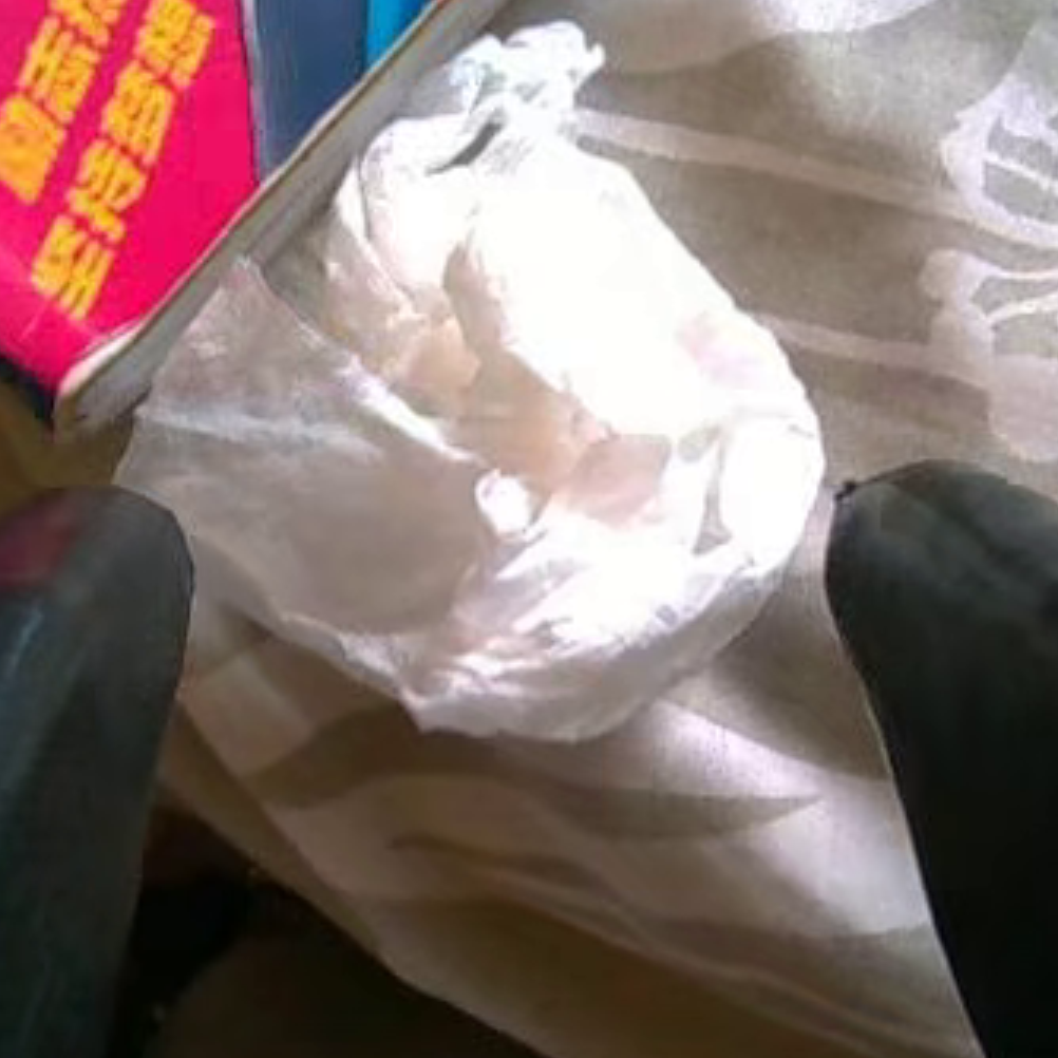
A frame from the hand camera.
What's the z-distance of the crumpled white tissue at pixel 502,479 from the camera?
11.1 centimeters
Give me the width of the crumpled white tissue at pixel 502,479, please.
5.2 centimeters
